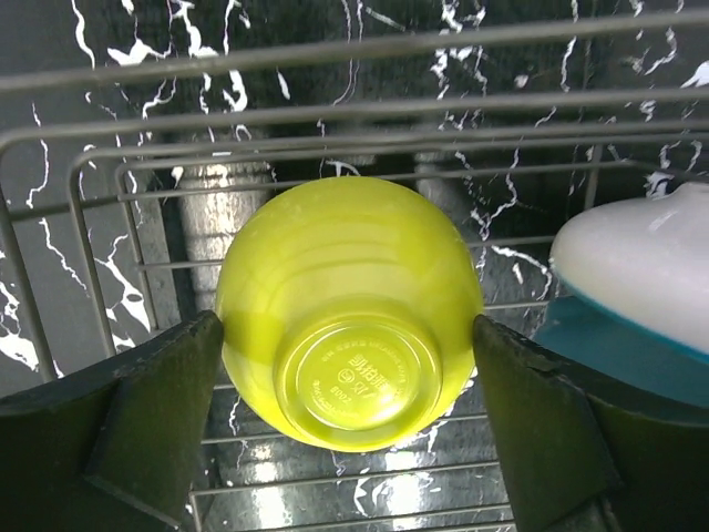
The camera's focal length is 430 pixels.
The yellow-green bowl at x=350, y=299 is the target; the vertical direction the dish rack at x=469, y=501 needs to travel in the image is up.
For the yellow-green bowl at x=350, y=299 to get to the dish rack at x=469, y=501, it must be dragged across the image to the right.
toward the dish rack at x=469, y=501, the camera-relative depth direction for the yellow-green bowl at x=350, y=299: farther
